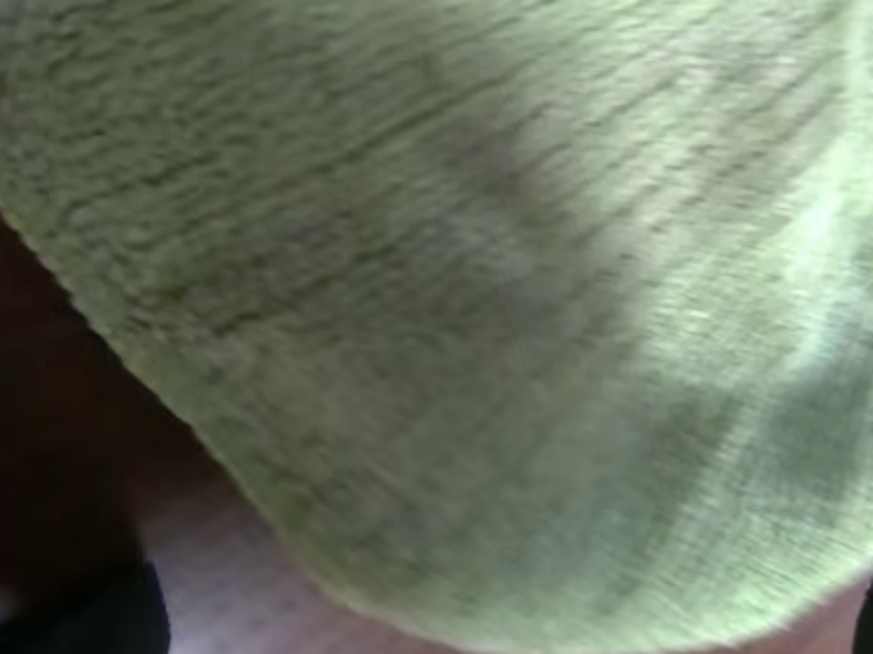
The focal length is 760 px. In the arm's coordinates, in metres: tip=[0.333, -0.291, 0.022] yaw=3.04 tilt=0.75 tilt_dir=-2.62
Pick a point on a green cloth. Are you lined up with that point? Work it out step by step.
Green cloth: at (573, 216)
Going straight down, the gripper lands at: (476, 590)
Gap right in the image: about 0.035 m
Gap up in the image: about 0.052 m
Image right, in the arm's axes = (cos(yaw), sin(yaw)) = (cos(3.04), sin(3.04)) = (-0.995, 0.101)
Image up, in the arm's axes = (-sin(yaw), cos(yaw)) = (-0.101, -0.995)
Move = gap right * image right + gap up * image up = 0.035 * (-0.995, 0.101) + 0.052 * (-0.101, -0.995) = (-0.040, -0.048) m
New position = tip + move = (0.333, -0.291) + (-0.040, -0.048) = (0.293, -0.339) m
Length of the move = sqrt((-0.040)^2 + (-0.048)^2) = 0.062 m
Lined up (within 0.02 m)? 0.062 >= 0.02, so no
